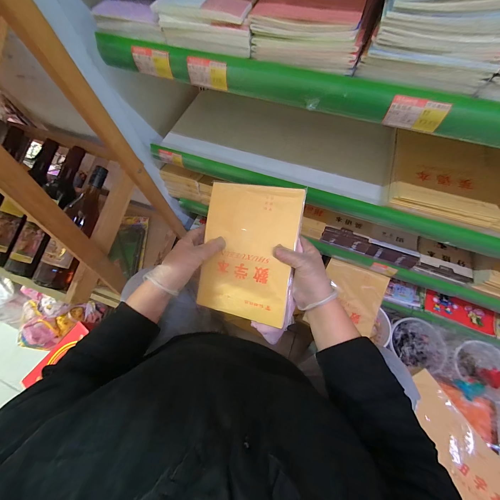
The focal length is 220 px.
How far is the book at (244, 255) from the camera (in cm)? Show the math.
Opposite edges: (259, 185), (237, 316)
Actual span ≈ 25.3 cm
Span in the image = sqrt((259 - 237)^2 + (316 - 185)^2) = 133 px
Depth = focal length * actual span / span in the image = 220 * 25.3 / 133 = 41.8 cm
